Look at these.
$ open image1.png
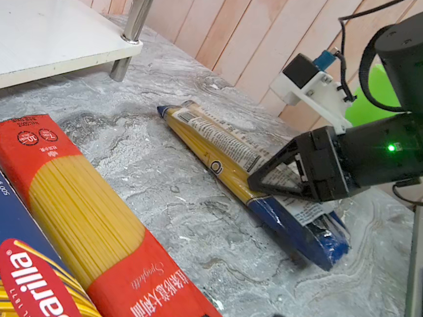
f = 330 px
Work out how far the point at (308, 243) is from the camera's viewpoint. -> 403 mm
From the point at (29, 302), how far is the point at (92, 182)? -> 135 mm
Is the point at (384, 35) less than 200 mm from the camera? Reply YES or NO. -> NO
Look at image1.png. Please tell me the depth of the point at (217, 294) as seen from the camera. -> 320 mm
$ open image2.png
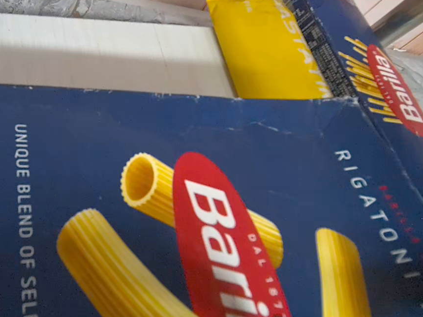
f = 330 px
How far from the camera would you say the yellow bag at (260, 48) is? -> 289 mm
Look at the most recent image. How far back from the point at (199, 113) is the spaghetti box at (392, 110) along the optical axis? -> 180 mm
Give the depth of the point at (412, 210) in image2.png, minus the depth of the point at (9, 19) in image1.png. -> -186 mm
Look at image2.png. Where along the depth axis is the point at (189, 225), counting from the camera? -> 114 mm
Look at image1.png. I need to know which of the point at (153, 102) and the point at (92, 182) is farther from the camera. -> The point at (153, 102)
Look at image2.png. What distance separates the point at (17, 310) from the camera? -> 72 mm
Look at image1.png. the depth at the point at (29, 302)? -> 175 mm
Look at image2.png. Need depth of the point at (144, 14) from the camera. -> 367 mm
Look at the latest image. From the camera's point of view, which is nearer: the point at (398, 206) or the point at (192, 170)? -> The point at (192, 170)
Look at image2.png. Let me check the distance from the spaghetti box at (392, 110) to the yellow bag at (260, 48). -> 116 mm
